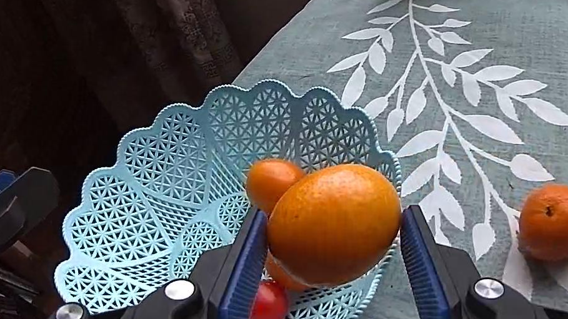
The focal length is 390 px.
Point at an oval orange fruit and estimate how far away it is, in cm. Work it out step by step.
Position in the image: (269, 178)
Endpoints: (250, 200), (287, 160)
Size in pixels = √((287 − 250)² + (200 − 160)²) = 54 px
Actual size ≈ 3.5 cm
Distance = focal length × actual size / size in pixels = 390 × 3.5 / 54 = 25.3 cm
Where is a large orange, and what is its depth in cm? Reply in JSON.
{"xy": [335, 223], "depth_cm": 11.0}
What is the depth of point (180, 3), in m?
0.907
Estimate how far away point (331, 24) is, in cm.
40.2
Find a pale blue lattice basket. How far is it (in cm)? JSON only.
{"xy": [172, 200], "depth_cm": 26.7}
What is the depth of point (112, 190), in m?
0.244
